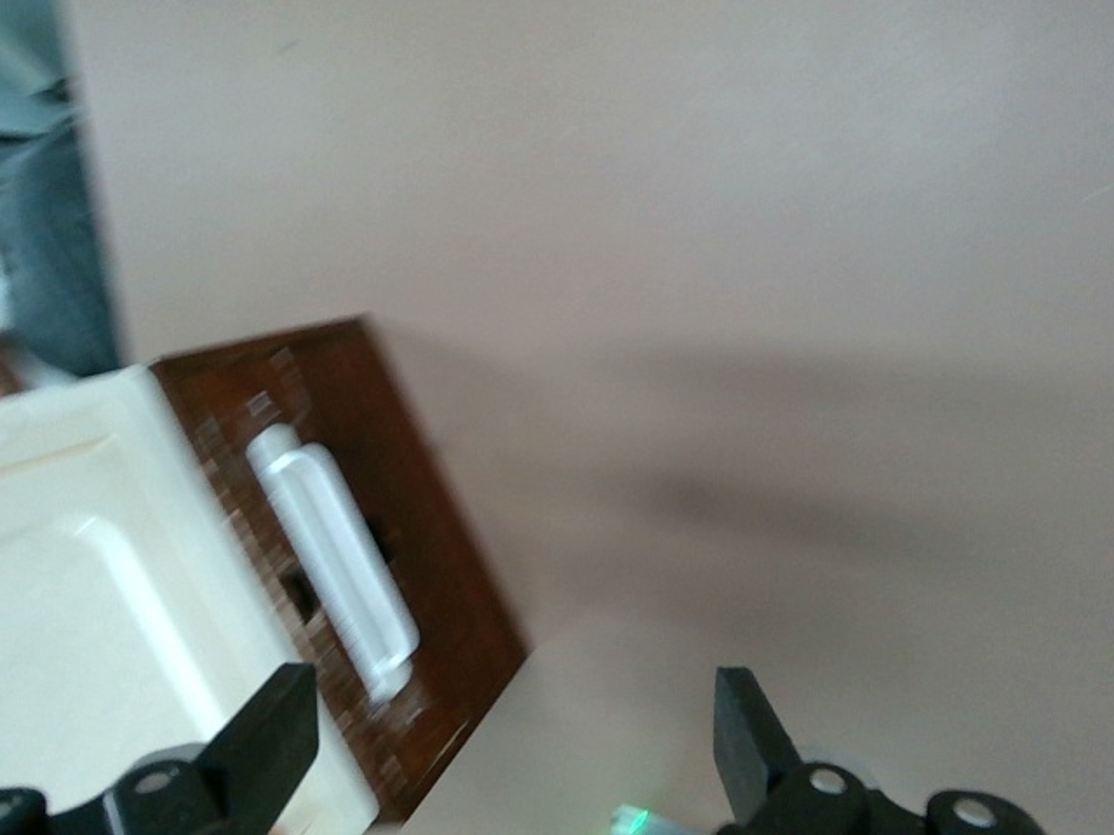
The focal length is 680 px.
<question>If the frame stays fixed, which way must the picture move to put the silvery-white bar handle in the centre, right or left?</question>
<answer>right</answer>
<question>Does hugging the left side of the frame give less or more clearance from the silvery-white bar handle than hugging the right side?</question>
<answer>less</answer>
